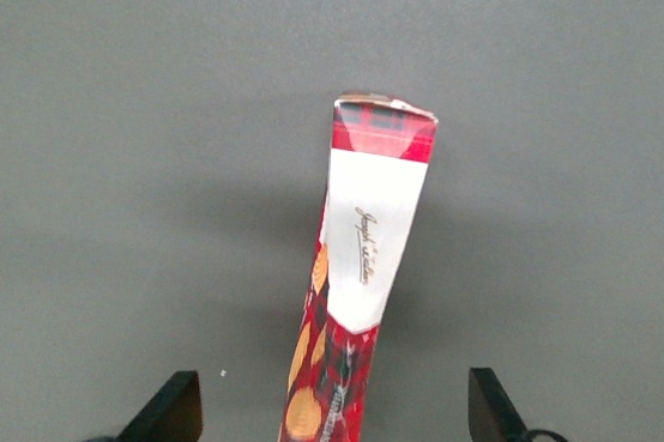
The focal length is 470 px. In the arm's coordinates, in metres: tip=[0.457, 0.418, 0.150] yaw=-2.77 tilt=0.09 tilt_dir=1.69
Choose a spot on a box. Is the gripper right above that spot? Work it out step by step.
Box: at (368, 230)
Spot straight below the gripper: (338, 322)
Error right in the picture ≈ 0.013 m
Error up in the picture ≈ 0.041 m
Picture right, in the arm's axes = (cos(yaw), sin(yaw)) = (cos(-2.77), sin(-2.77)) = (-0.932, -0.363)
Picture up, in the arm's axes = (-sin(yaw), cos(yaw)) = (0.363, -0.932)
Move = error right × picture right + error up × picture up = 0.013 × (-0.932, -0.363) + 0.041 × (0.363, -0.932) = (0.003, -0.043) m
New position = tip + move = (0.457, 0.418) + (0.003, -0.043) = (0.460, 0.375) m
Length of the move = √(0.003² + (-0.043)²) = 0.043 m
Lined up (within 0.02 m)? 0.043 ≥ 0.02, so no
